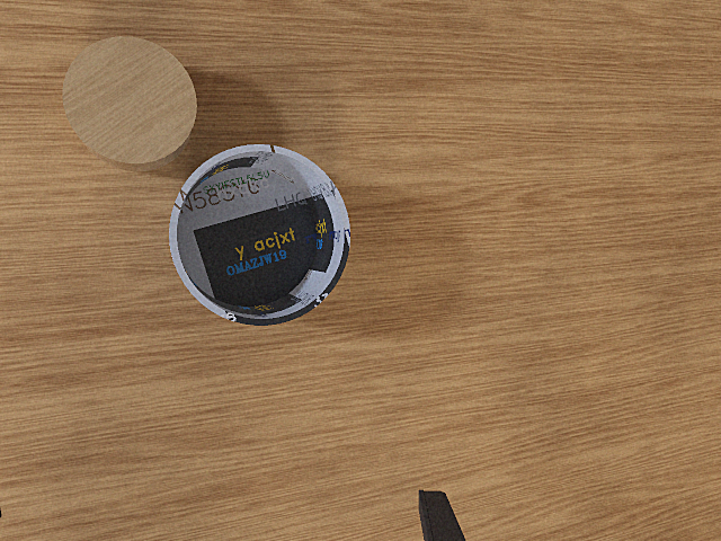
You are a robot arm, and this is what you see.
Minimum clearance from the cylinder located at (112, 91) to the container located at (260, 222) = 0.014m
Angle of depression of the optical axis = 71 deg
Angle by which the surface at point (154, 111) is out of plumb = 90 deg
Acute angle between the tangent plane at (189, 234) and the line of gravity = 90 deg
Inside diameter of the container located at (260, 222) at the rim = 0.074m
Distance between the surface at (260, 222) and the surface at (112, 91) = 0.092m
